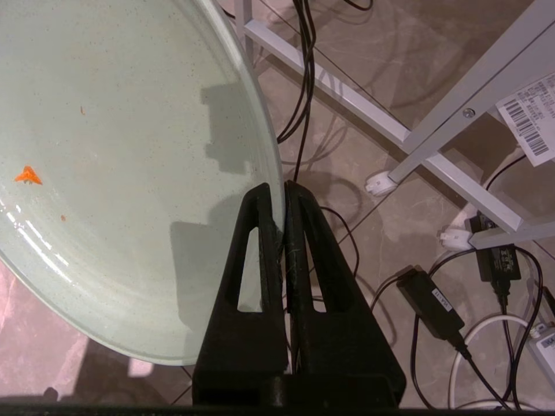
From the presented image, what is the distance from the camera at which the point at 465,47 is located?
785mm

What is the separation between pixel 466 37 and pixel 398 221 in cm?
41.6

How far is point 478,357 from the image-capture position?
66.8cm

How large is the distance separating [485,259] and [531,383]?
0.219 meters

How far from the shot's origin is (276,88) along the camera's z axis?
74.4 cm

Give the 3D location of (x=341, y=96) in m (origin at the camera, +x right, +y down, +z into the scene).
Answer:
(0.097, -0.172, 0.584)

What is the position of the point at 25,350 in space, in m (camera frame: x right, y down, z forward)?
(-0.443, 0.251, 0.615)

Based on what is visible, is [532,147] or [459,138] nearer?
[532,147]

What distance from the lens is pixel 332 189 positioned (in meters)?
0.705

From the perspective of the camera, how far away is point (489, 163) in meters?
0.741

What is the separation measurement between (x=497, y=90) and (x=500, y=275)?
41.4cm

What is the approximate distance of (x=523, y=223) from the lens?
55.7 cm

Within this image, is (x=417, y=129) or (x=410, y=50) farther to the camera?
(x=410, y=50)

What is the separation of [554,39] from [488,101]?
0.096 m

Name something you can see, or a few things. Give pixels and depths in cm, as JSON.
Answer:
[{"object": "barcode", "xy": [527, 128], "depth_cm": 41.3}]

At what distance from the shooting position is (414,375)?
2.139 feet

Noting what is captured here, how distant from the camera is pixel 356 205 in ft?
2.297

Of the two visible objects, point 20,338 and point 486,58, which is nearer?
point 486,58
